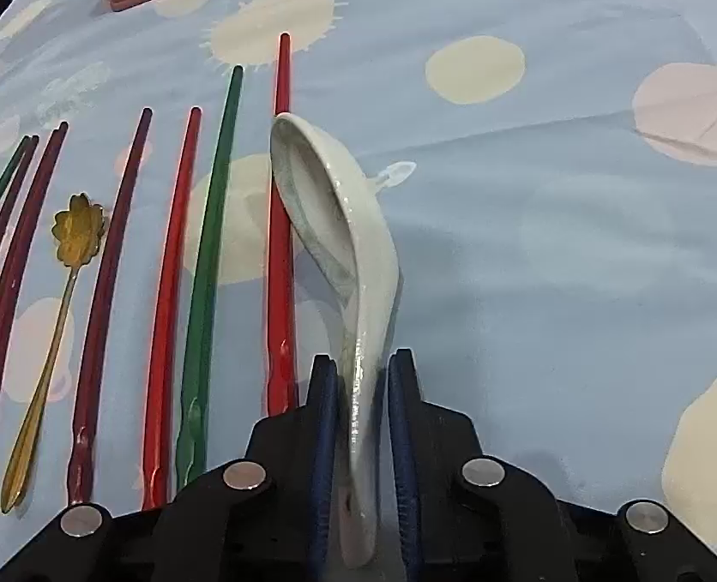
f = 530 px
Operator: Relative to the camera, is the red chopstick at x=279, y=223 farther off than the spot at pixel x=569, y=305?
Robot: yep
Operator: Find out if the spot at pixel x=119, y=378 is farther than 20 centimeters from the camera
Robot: nope
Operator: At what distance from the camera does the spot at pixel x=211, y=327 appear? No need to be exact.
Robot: I'd say 15 centimeters.
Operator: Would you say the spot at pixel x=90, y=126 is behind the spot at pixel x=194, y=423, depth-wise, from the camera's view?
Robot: yep
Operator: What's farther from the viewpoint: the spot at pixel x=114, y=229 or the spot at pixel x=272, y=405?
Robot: The spot at pixel x=114, y=229, by depth.
